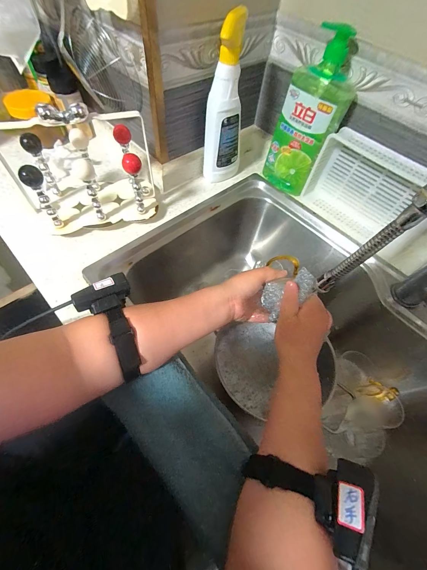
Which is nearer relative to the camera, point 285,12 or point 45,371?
point 45,371

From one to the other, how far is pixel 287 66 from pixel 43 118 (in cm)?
44.8

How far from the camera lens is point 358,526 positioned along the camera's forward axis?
0.203m

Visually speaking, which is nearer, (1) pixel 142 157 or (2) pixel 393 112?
(2) pixel 393 112

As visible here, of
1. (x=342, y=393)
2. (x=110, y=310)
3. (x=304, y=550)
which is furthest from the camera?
(x=342, y=393)

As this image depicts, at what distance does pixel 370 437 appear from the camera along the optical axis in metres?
0.437

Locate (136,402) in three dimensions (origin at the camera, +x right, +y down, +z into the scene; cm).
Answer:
(-9.8, 14.9, 32.2)

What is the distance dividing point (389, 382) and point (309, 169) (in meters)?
0.461

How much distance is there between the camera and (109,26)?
37.9cm

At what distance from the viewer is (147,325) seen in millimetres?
309

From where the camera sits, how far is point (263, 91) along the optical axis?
0.558 metres

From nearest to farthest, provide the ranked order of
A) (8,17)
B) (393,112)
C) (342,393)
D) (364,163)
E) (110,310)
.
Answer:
(110,310) → (8,17) → (393,112) → (364,163) → (342,393)

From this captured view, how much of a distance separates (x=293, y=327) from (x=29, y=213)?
493mm

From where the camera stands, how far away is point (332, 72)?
411mm

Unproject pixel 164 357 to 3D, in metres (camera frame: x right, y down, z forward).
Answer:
(-0.063, 0.094, 0.326)

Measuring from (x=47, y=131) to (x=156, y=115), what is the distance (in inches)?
11.00

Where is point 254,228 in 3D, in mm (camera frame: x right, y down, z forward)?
(102, -139, 622)

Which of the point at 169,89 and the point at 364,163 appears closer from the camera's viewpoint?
the point at 169,89

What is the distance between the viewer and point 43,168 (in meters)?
0.426

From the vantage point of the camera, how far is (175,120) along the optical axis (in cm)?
46.8

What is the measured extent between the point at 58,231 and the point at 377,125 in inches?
23.12

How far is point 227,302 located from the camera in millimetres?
363

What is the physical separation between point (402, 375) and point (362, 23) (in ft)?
2.003
